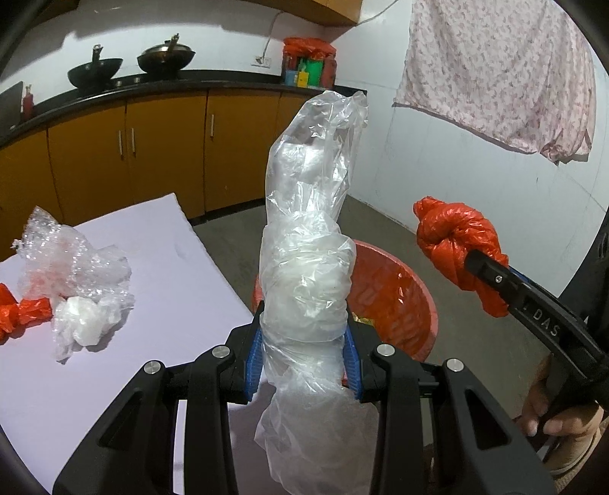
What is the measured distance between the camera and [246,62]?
126.5 centimetres

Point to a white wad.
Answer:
(84, 327)

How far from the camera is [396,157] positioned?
1.471 meters

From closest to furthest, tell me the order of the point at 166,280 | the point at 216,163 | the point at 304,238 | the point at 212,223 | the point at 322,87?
the point at 304,238, the point at 166,280, the point at 216,163, the point at 212,223, the point at 322,87

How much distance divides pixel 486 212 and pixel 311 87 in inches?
59.95

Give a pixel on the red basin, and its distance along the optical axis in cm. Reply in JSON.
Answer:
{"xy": [396, 301], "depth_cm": 40.2}

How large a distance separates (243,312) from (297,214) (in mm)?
193

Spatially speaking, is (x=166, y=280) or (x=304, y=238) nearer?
(x=304, y=238)

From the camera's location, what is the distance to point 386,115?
140.5cm

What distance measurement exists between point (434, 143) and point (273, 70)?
1309mm

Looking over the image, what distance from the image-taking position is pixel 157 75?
76.9cm

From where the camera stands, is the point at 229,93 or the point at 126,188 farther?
the point at 229,93

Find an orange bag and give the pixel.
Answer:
[22,316]

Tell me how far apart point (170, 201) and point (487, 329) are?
143.7cm

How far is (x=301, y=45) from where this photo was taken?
125.0 centimetres

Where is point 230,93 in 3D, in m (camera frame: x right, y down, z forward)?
(-0.346, -0.724, 0.896)

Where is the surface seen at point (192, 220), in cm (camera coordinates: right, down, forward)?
(-61.4, -14.9, 118.1)

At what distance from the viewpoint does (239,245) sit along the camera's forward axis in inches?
45.68

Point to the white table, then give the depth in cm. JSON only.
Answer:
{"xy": [160, 267], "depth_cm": 28.8}

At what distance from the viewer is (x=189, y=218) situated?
1.142 m

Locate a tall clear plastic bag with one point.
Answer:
(308, 243)

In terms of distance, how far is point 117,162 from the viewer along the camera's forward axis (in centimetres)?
70.5
